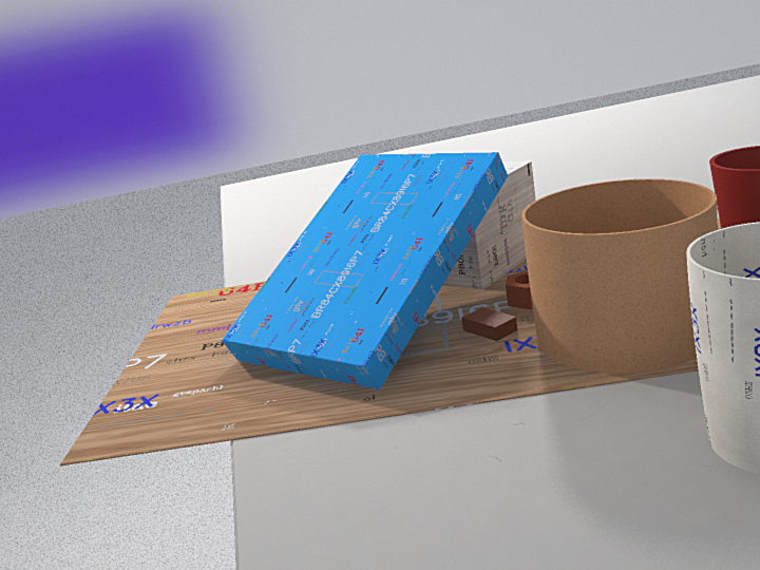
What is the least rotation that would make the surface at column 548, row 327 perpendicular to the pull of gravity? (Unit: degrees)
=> approximately 89 degrees
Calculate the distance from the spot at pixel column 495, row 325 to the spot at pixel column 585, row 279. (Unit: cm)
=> approximately 9.7 centimetres
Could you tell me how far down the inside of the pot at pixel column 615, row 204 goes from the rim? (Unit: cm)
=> approximately 8.2 centimetres
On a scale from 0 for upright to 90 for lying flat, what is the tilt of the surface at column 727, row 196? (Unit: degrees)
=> approximately 7 degrees
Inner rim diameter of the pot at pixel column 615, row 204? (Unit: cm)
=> approximately 11.1 centimetres
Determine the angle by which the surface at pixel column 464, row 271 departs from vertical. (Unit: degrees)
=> approximately 0 degrees
